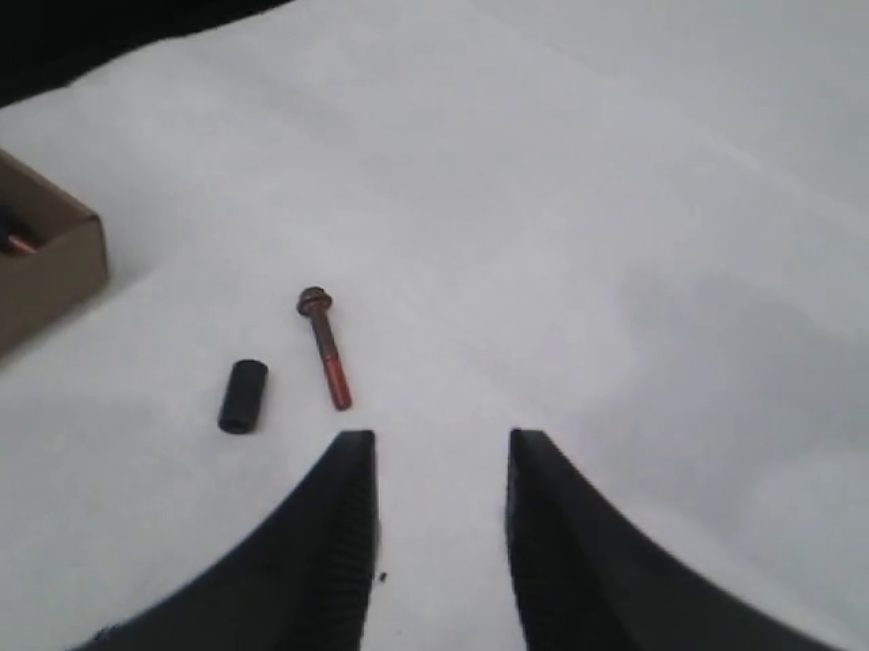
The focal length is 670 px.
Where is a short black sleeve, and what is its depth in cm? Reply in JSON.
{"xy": [242, 396], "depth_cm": 31.2}
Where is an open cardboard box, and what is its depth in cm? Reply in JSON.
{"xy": [48, 265], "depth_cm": 31.1}
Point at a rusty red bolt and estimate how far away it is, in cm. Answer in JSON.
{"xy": [323, 347], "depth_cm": 33.8}
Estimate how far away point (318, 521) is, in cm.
8.5
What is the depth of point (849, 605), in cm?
33.8
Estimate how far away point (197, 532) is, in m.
0.281
